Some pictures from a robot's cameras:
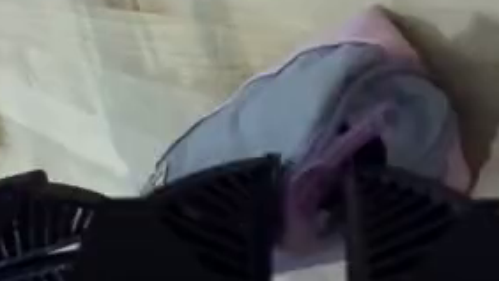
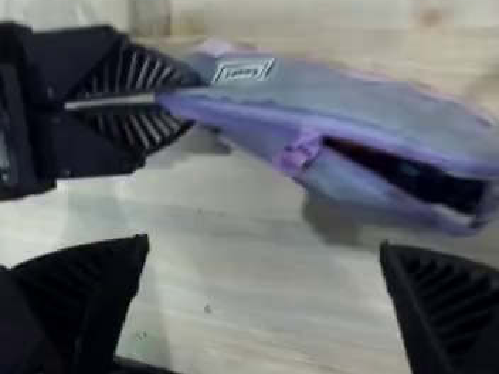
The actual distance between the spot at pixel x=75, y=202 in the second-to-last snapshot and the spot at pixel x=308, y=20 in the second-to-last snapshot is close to 15 centimetres.
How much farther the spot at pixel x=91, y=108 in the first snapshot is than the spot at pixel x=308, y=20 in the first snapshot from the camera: 24 centimetres.
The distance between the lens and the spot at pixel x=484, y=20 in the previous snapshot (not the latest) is 22 centimetres.
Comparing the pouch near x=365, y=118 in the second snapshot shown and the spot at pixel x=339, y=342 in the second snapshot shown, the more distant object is the spot at pixel x=339, y=342 in the second snapshot shown.
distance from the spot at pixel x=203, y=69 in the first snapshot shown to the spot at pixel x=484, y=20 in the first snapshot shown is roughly 19 centimetres
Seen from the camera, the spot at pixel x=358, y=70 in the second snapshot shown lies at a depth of 35 centimetres.
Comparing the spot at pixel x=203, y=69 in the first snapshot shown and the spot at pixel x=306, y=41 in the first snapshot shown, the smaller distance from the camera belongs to the spot at pixel x=306, y=41 in the first snapshot shown.
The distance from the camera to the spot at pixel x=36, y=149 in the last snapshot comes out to 29 centimetres.
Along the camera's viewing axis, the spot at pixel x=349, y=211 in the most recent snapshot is 37 centimetres out.
